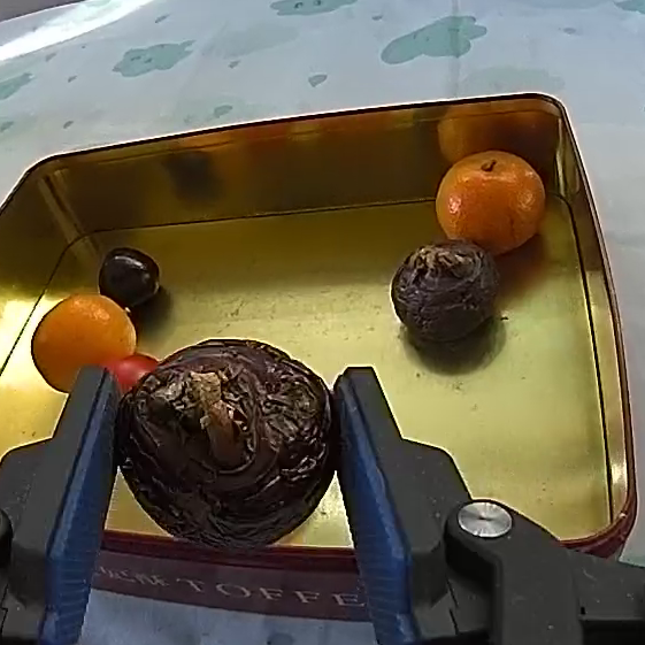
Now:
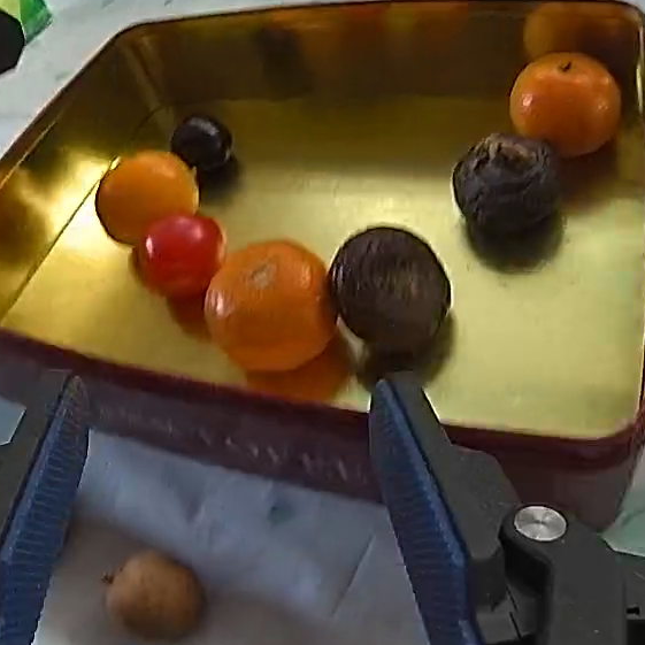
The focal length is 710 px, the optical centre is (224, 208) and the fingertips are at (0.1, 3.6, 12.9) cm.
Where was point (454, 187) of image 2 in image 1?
[394, 299]
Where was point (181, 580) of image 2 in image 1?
out of view
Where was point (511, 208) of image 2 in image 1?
[454, 314]
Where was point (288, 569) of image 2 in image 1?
out of view
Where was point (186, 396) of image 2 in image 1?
[163, 553]
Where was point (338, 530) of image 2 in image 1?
out of view
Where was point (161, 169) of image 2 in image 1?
[96, 313]
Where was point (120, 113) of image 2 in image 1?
[40, 251]
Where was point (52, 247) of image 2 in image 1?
out of view
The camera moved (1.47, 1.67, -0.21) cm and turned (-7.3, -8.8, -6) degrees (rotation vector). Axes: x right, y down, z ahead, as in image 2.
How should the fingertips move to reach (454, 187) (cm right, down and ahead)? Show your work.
Same point in image 1: (394, 299)
Lens distortion: too large to triangulate
Depth ~ 23.3 cm
Right of the camera ~ 7.9 cm
Down from the camera ~ -0.7 cm
Offset = (right, down, depth) - fingertips = (7.9, -0.7, 23.3) - (0.1, 3.6, 12.9) = (7.8, -4.3, 10.4) cm
Between the fingers? no
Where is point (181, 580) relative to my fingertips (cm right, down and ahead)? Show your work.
Same point in image 1: out of view, so can't triangulate
Depth ~ 15.9 cm
Right of the camera ~ -1.1 cm
Down from the camera ~ 9.3 cm
Offset = (right, down, depth) - fingertips = (-1.1, 9.3, 15.9) - (0.1, 3.6, 12.9) = (-1.2, 5.7, 3.0) cm
Between the fingers? no
